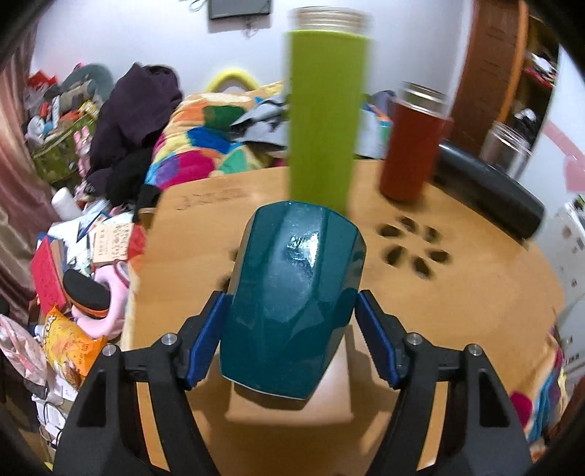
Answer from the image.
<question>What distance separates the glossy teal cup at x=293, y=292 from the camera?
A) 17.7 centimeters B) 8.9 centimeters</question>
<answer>B)</answer>
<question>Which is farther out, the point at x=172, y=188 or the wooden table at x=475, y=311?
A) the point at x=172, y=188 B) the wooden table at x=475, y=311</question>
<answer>A)</answer>
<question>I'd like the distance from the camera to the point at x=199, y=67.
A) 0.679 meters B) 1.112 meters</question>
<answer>B)</answer>
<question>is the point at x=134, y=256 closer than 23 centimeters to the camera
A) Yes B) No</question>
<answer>B)</answer>
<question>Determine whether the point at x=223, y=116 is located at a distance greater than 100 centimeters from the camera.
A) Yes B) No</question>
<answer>B)</answer>
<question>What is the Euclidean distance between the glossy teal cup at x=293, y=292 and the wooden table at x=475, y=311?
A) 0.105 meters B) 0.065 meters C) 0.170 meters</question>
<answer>C)</answer>
